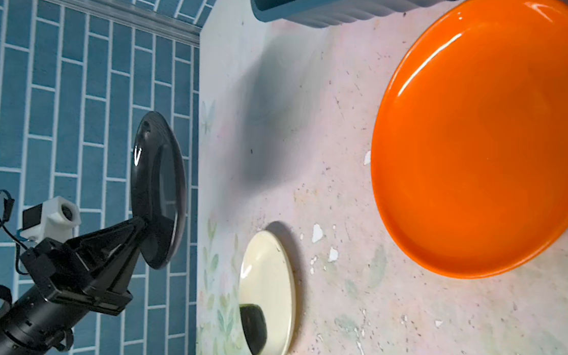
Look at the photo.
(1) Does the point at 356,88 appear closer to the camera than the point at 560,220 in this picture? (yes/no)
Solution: No.
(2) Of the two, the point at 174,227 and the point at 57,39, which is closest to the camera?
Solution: The point at 174,227.
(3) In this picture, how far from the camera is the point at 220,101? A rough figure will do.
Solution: 0.69 m.
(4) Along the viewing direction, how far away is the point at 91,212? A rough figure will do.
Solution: 0.76 m.
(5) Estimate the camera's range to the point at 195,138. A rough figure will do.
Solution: 0.88 m.
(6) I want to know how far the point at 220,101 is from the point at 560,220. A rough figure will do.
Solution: 0.62 m.
